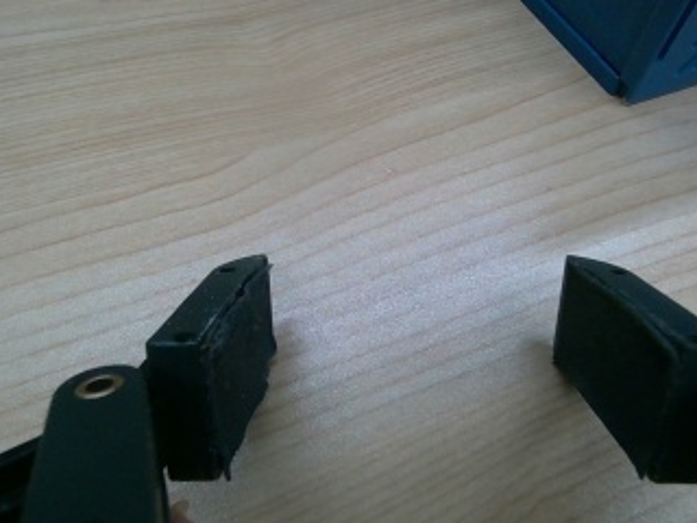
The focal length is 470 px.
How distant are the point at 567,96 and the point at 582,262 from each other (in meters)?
0.084

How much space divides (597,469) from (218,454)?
74 mm

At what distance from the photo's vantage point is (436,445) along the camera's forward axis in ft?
0.311

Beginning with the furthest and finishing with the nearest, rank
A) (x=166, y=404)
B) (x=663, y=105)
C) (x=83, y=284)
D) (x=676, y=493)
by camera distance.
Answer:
1. (x=663, y=105)
2. (x=83, y=284)
3. (x=676, y=493)
4. (x=166, y=404)

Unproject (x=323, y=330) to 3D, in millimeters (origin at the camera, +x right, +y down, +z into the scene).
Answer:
(-6, 16, 108)

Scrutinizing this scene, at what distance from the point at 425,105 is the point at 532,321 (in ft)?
0.241

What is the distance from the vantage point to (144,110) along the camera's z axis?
0.478ft

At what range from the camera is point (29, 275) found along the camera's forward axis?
118 mm

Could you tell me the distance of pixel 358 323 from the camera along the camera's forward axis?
109 mm

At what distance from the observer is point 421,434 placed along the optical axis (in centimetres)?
9.6

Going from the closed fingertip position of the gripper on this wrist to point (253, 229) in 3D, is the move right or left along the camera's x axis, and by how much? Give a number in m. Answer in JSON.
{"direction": "left", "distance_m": 0.039}

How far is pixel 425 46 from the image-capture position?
15.7 centimetres

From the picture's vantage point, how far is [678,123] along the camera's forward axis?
0.136m

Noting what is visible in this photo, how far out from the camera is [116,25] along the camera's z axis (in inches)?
6.59

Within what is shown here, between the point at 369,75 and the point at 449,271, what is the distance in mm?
74

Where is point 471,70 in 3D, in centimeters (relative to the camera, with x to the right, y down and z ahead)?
(4.0, -6.2, 15.0)

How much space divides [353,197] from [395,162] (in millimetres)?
17

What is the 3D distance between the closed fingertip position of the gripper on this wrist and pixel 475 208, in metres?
0.030

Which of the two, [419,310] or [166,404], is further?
[419,310]

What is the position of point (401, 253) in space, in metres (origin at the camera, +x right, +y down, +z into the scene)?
(0.013, -0.002, 0.117)

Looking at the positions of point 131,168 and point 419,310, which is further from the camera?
point 131,168

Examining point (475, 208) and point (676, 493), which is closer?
point (676, 493)

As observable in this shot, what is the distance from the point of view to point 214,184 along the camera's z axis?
0.428ft

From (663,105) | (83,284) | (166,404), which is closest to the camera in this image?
(166,404)

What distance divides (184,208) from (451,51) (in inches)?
3.95

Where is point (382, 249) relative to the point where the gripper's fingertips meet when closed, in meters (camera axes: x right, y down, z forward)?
(-0.006, -0.009, 0.006)

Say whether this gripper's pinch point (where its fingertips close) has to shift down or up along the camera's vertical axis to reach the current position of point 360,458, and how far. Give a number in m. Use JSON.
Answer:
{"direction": "down", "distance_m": 0.033}
